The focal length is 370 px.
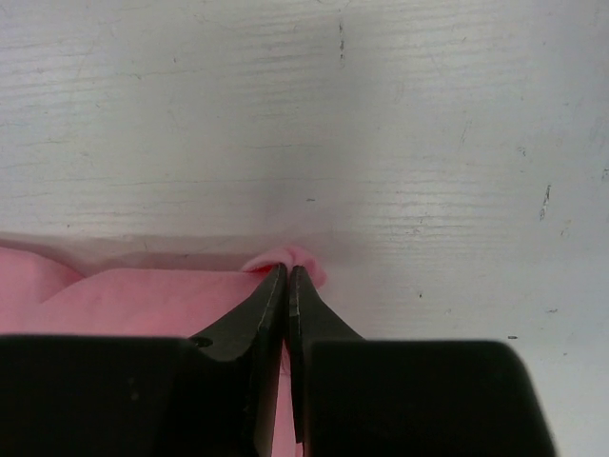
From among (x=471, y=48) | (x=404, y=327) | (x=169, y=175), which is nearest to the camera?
(x=471, y=48)

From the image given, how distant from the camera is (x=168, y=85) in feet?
0.48

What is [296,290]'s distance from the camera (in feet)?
0.38

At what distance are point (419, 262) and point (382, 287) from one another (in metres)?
0.02

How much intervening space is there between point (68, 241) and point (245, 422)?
0.16 meters

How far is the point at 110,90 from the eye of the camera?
14.8cm

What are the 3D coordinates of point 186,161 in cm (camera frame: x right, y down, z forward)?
(-5.0, -3.1, 15.8)

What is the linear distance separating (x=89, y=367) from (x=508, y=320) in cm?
18.7

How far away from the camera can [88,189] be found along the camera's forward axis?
0.545 ft

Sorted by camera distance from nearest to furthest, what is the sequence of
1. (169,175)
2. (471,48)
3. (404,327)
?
1. (471,48)
2. (169,175)
3. (404,327)

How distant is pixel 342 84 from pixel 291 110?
2.2 cm

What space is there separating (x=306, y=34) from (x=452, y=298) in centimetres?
13.0

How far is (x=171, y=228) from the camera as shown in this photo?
0.560ft

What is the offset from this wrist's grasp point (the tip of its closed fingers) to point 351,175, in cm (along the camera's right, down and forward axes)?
(2.6, -4.1, 0.5)

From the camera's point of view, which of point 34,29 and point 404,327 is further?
point 404,327

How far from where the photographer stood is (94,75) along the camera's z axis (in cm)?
14.7

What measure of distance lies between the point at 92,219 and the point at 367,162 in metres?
0.13

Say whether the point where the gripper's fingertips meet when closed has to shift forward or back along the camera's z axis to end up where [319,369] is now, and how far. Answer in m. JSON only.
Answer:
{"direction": "back", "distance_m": 0.117}

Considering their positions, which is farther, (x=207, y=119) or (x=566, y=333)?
(x=566, y=333)

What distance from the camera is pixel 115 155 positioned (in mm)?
159

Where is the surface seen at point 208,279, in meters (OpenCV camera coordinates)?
(-0.043, 0.020, 0.168)

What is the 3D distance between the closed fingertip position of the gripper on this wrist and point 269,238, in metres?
0.03

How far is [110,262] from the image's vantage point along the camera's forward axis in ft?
0.59

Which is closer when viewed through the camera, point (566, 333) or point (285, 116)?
point (285, 116)

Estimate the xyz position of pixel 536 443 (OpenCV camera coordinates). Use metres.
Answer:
(0.019, 0.017, 0.030)

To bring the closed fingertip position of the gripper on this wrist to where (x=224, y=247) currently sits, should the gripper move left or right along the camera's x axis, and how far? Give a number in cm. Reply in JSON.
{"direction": "left", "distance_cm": 3.1}

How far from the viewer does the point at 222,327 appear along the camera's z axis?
3.40 inches
